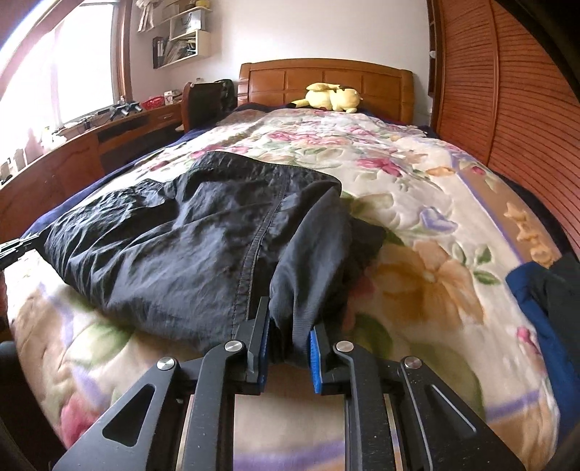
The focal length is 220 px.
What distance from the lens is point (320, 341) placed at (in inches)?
3.21

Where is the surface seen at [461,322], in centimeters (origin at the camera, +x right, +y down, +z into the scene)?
(19.5, 8.8, 19.0)

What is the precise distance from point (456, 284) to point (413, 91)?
5.957 feet

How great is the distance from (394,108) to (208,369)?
1.910 metres

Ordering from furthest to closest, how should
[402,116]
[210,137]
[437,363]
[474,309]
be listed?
[402,116] → [210,137] → [474,309] → [437,363]

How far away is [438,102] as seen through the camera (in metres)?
1.035

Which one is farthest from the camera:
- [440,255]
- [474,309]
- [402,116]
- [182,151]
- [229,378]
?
[402,116]

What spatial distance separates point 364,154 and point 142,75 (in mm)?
2137

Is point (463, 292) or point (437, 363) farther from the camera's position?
point (463, 292)

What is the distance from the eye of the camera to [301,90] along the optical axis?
4.892 ft

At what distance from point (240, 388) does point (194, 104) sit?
59.42 inches

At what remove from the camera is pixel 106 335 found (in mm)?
173

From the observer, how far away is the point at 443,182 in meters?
0.480

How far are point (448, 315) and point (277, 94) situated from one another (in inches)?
74.03

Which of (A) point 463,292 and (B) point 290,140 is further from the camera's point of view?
(B) point 290,140

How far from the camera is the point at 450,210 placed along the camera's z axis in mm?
376

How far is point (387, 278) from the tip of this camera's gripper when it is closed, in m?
0.163

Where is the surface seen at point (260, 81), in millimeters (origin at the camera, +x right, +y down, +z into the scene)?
(-226, -1351, 1523)

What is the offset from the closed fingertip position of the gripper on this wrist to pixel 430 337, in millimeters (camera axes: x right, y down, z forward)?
(143, 58, 55)

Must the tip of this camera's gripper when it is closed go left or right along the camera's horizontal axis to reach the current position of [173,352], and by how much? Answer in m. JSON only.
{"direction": "left", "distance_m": 0.106}

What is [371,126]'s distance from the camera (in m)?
1.117

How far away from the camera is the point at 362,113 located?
1.293 m

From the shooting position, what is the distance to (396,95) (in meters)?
1.336

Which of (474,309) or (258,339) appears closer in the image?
(258,339)

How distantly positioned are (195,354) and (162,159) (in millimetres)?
832

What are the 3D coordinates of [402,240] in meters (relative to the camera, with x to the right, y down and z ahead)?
(0.169, -0.006, 0.307)

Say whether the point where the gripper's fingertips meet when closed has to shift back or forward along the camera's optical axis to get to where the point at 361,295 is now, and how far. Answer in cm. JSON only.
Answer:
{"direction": "forward", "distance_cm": 9.8}
